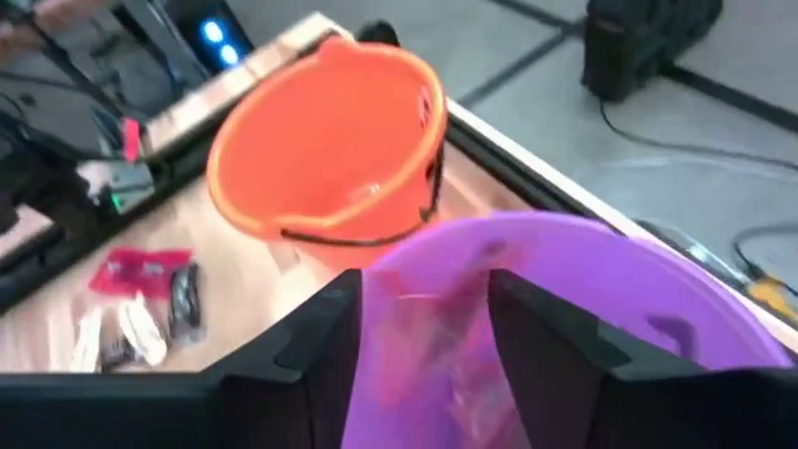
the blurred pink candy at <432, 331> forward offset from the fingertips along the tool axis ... 11 cm
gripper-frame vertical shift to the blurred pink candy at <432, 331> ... down 9 cm
